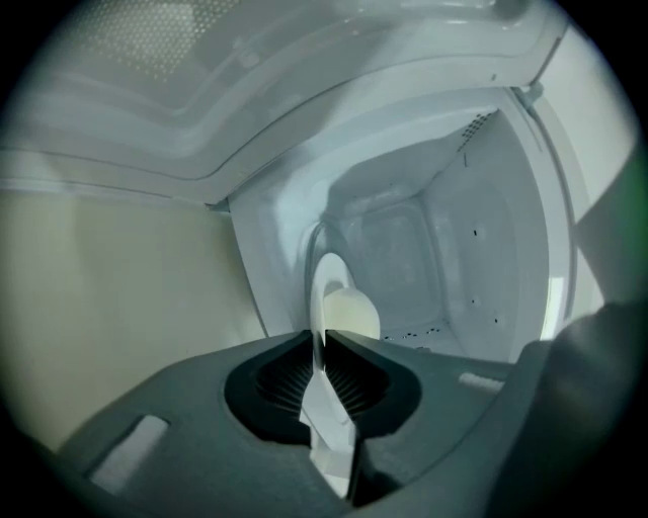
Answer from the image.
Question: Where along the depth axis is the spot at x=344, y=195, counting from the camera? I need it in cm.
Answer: ~22.1cm.

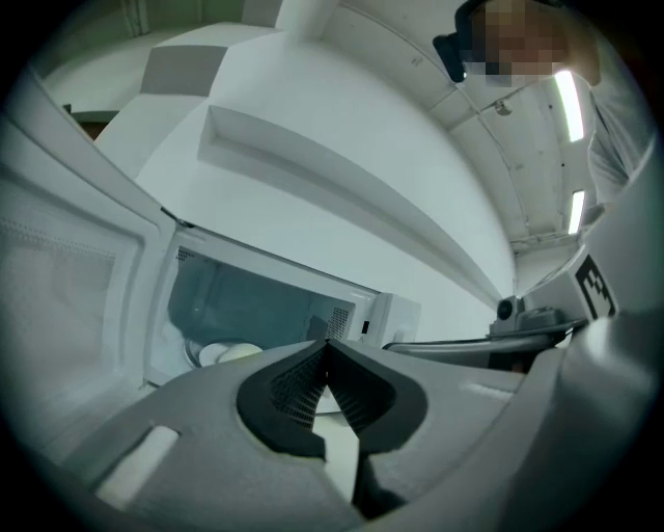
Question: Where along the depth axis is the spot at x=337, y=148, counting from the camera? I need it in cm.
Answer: ~51.5cm.

